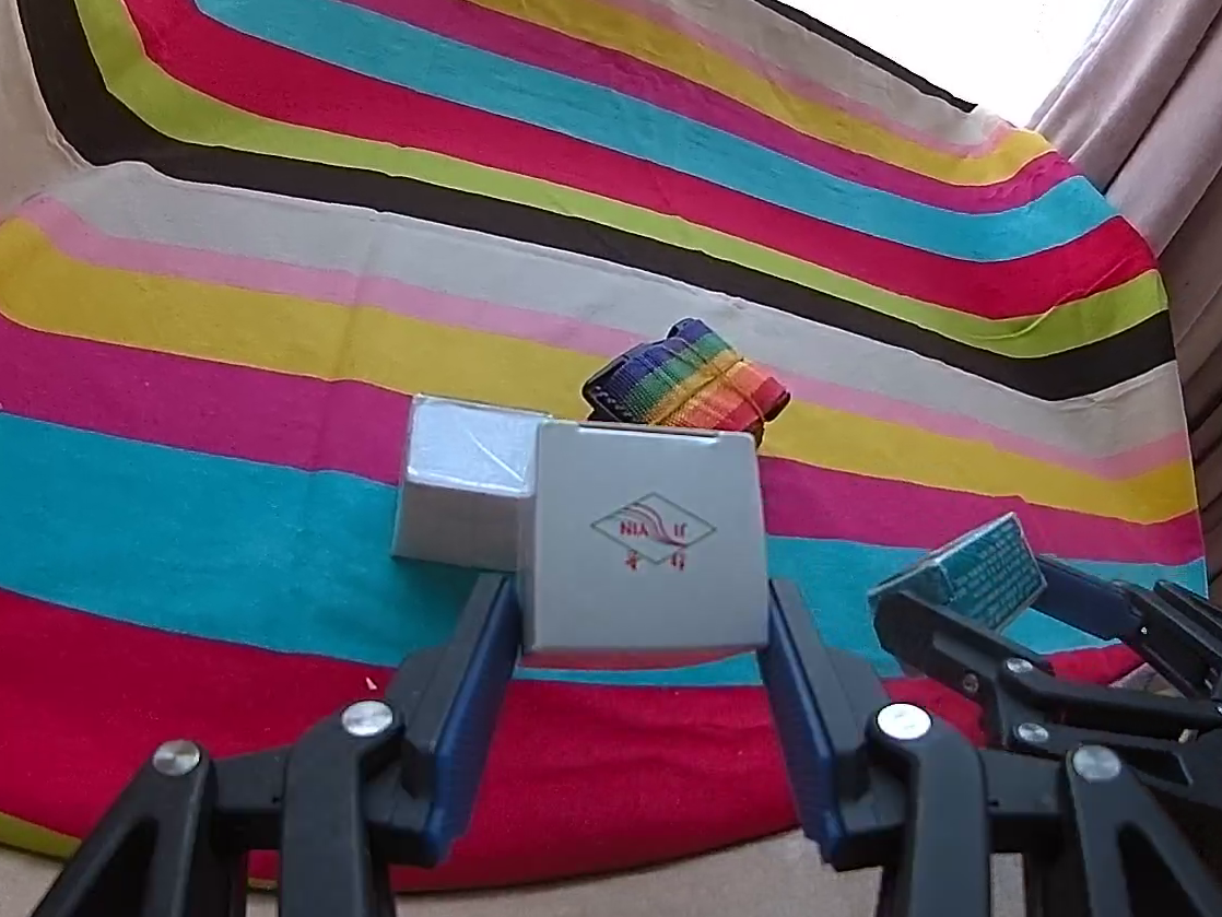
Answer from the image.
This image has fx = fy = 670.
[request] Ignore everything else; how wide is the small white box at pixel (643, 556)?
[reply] 3.9 cm.
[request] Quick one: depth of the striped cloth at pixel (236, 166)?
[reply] 28.9 cm.
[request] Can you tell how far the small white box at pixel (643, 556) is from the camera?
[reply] 10.3 cm.
